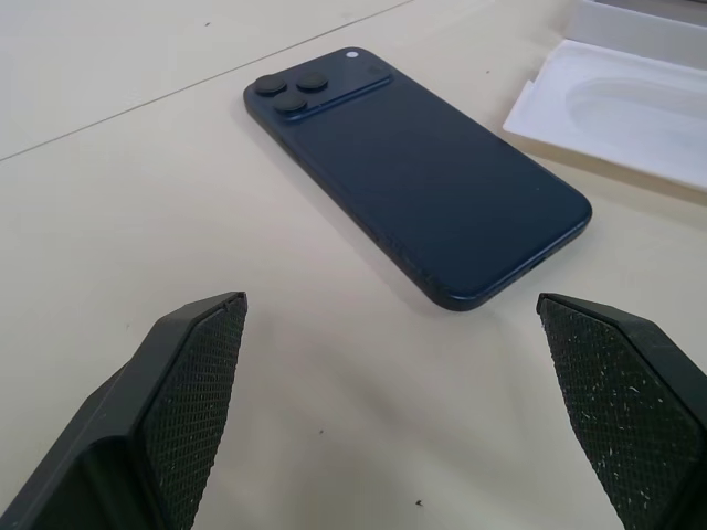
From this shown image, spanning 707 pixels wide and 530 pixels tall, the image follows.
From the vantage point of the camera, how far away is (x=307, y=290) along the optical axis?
141mm

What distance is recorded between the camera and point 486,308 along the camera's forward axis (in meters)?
0.136

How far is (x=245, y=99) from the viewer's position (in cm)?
19.4

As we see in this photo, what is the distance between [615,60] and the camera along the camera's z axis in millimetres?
216

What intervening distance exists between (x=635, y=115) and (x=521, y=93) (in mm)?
51

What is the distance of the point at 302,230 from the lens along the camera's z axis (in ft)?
0.519

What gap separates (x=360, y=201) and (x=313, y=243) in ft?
0.073

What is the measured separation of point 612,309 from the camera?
0.084 meters

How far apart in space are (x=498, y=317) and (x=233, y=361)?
8.0 cm

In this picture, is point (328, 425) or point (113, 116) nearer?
point (328, 425)

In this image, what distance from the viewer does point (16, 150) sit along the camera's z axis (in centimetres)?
18.8

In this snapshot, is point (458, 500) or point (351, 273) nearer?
point (458, 500)

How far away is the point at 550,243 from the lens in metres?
0.141

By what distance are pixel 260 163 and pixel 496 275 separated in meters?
0.107

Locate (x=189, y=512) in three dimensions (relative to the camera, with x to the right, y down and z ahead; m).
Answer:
(-0.026, 0.039, 0.069)

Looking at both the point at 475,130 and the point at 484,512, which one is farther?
the point at 475,130

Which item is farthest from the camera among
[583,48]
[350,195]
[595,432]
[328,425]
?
[583,48]

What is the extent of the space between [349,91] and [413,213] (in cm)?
7.8

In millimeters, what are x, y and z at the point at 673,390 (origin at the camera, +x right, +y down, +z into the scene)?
(46, 18, 62)

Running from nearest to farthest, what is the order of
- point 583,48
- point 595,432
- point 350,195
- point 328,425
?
point 595,432 → point 328,425 → point 350,195 → point 583,48

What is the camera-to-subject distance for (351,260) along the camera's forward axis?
0.149 m

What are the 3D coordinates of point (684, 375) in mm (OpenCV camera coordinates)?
(49, 16, 64)

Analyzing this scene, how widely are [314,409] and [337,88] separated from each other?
0.467 feet
